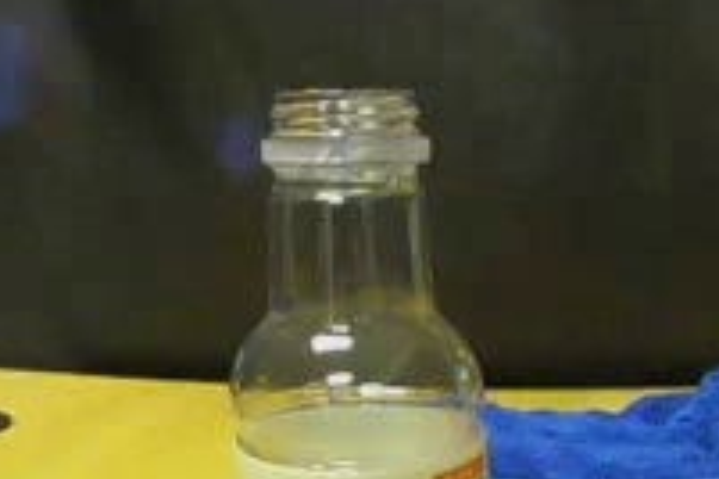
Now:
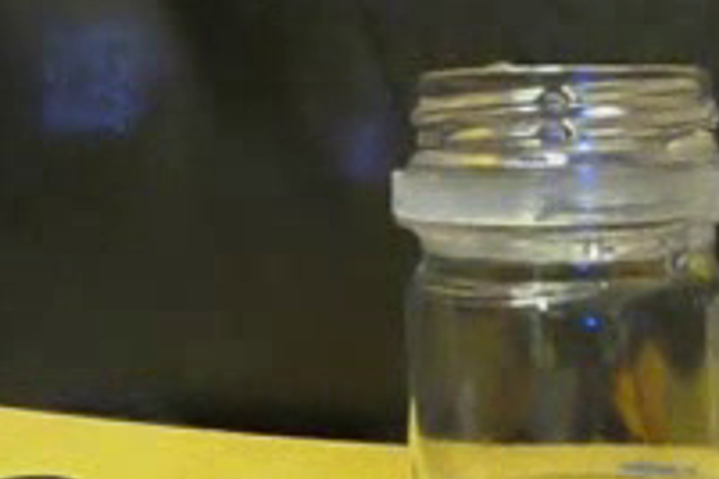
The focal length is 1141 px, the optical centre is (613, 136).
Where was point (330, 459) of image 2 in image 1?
[210, 394]
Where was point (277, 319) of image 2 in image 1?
[167, 286]
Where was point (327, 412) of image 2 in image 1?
[208, 361]
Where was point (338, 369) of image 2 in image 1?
[218, 327]
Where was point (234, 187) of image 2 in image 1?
[127, 173]
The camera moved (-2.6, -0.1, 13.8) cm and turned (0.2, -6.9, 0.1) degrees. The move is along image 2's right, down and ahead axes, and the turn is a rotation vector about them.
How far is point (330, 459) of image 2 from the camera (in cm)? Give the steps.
Same point in image 1: (210, 394)
Lens distortion: too large to triangulate
Depth by eye ~ 53.8 cm
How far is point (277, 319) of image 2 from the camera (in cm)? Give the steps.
Same point in image 1: (167, 286)
Lens distortion: too large to triangulate
Depth by eye ~ 57.4 cm
